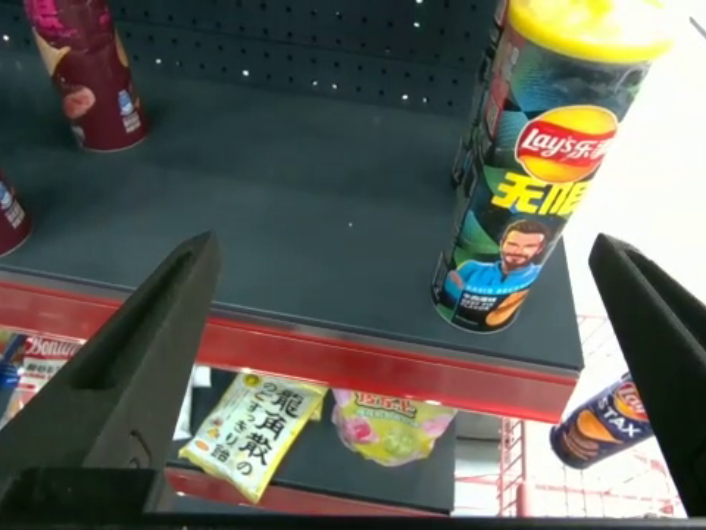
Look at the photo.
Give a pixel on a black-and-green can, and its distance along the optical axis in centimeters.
<537, 164>, 22.1 cm
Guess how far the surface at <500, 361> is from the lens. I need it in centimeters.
32.3 cm
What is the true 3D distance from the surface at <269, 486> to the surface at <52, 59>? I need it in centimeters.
54.3 cm
